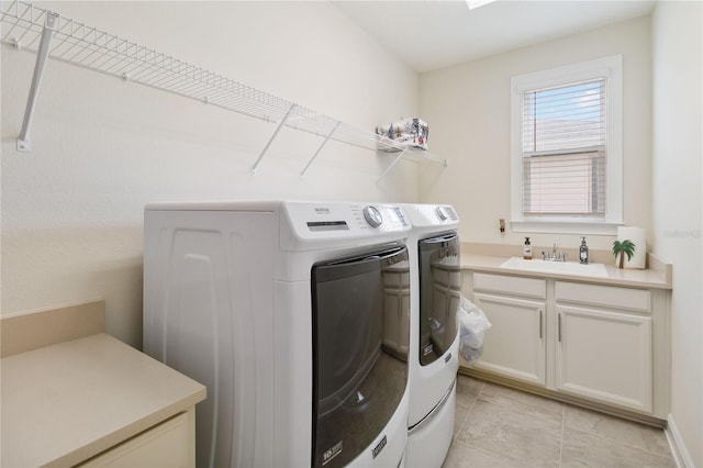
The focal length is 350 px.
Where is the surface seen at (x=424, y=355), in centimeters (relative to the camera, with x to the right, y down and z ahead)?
(30, 50, 144)

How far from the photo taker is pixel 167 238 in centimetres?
109

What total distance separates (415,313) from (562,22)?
98.7 inches

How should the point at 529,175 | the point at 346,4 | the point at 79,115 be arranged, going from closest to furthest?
1. the point at 79,115
2. the point at 346,4
3. the point at 529,175

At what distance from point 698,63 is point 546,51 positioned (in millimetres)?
1548

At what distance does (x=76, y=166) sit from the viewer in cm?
113

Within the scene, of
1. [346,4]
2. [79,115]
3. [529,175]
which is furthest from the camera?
[529,175]

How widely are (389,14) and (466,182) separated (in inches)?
60.3

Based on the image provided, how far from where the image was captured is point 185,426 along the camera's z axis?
2.61ft

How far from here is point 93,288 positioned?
3.87ft

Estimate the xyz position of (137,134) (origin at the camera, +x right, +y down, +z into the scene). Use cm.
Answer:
(-79, -37, 129)

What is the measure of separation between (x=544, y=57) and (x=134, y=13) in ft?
9.44

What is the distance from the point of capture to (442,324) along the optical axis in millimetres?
1583

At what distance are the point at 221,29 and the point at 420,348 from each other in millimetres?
1638

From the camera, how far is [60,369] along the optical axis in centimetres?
90

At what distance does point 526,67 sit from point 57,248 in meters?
3.30

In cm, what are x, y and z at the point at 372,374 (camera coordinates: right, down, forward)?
(6, 41, 103)

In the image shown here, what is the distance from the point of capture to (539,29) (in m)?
2.60

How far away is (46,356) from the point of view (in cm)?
98

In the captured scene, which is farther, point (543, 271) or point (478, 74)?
point (478, 74)

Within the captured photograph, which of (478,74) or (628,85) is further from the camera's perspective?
(478,74)

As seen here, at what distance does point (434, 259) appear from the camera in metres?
1.51

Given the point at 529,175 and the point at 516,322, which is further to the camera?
the point at 529,175
